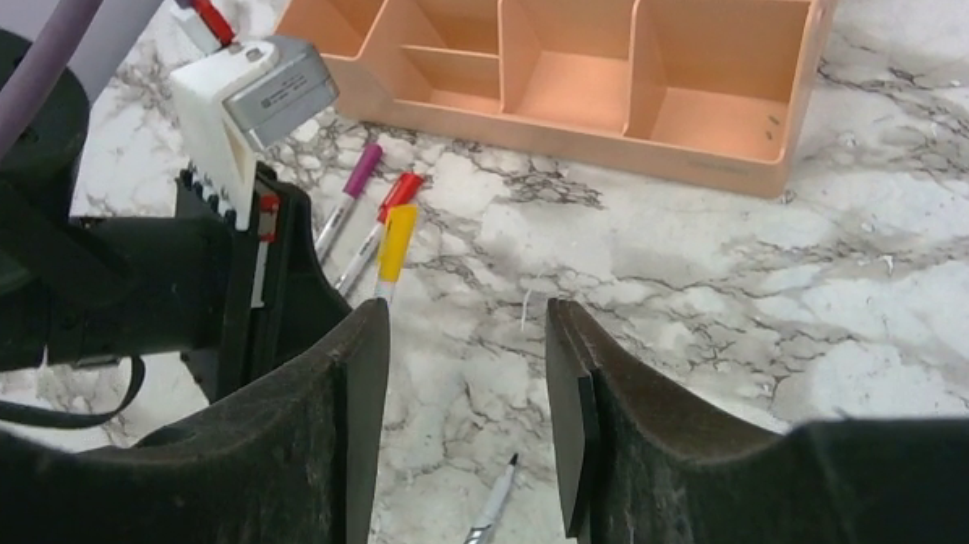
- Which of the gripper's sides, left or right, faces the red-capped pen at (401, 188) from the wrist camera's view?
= left
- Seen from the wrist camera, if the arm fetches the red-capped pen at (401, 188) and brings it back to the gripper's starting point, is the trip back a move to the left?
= no
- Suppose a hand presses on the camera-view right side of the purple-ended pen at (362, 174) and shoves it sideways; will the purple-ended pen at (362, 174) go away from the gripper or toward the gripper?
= away from the gripper
